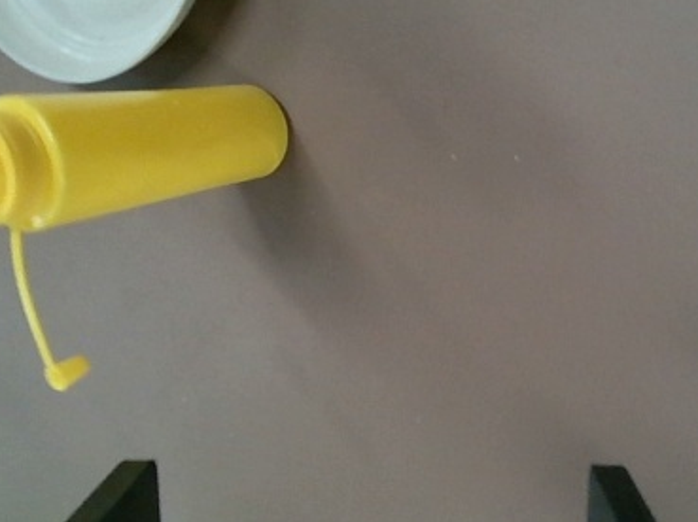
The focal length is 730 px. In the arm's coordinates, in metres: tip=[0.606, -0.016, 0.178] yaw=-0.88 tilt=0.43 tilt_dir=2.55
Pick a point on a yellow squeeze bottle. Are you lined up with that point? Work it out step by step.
Yellow squeeze bottle: at (31, 163)
Where the gripper would land: (561, 264)
Error right in the picture ≈ -0.145 m
Error up in the picture ≈ 0.059 m
Picture right, in the arm's axes = (cos(yaw), sin(yaw)) = (cos(-0.88), sin(-0.88)) = (0.637, -0.771)
Picture up, in the arm's axes = (-sin(yaw), cos(yaw)) = (0.771, 0.637)
Move = error right * picture right + error up * picture up = -0.145 * (0.637, -0.771) + 0.059 * (0.771, 0.637) = (-0.047, 0.149) m
New position = tip + move = (0.606, -0.016) + (-0.047, 0.149) = (0.559, 0.133) m
Length of the move = sqrt((-0.047)^2 + 0.149^2) = 0.156 m
Lined up (within 0.02 m)? 0.156 >= 0.02, so no
